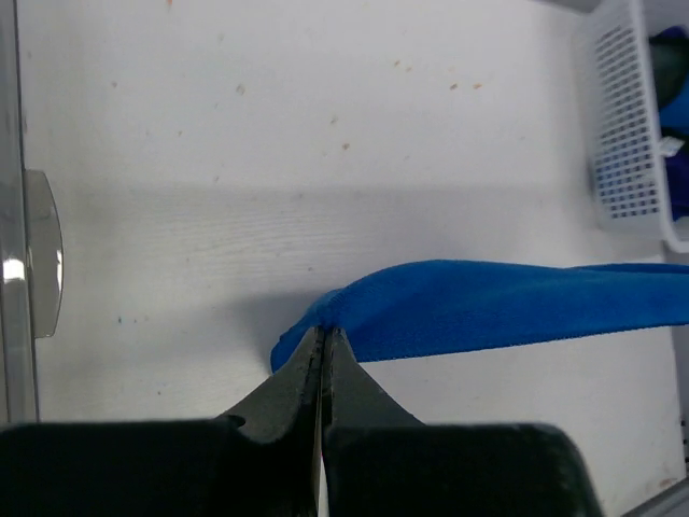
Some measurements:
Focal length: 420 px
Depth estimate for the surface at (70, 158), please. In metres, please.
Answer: approximately 0.306 metres
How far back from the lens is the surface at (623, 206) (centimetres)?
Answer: approximately 52.3 centimetres
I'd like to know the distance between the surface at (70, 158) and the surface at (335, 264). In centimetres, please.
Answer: approximately 22.6 centimetres
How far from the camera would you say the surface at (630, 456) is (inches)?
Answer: approximately 22.9 inches
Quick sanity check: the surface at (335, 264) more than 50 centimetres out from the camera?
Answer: no
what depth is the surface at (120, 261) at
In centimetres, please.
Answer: approximately 31.6 centimetres
